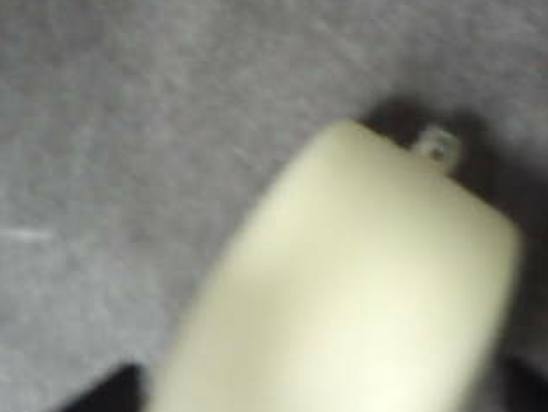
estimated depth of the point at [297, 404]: 9.2 cm.
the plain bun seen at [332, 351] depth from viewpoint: 9.2 cm.
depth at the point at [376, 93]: 11.9 cm.
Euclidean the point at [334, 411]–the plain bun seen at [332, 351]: 0.7 cm.
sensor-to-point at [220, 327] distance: 9.6 cm.
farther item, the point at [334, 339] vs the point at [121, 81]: The point at [121, 81].
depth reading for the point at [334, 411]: 9.1 cm.
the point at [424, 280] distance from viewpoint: 9.3 cm.
